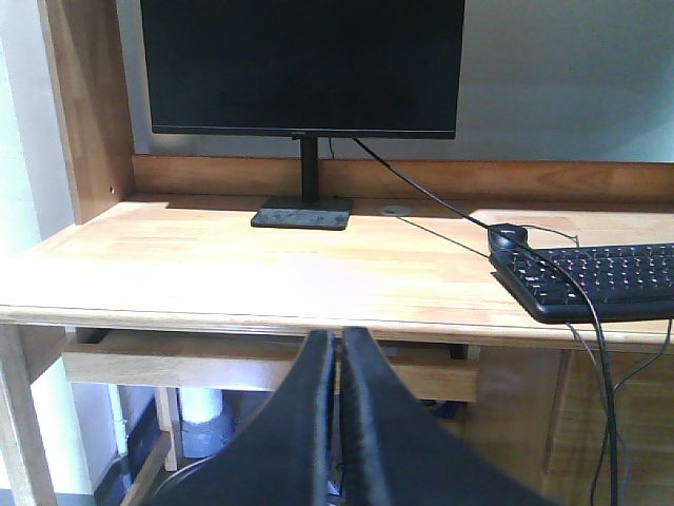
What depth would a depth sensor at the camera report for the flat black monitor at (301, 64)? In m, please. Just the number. 0.896
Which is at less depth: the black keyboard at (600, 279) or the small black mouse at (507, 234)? black keyboard
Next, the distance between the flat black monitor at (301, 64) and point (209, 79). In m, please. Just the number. 0.166
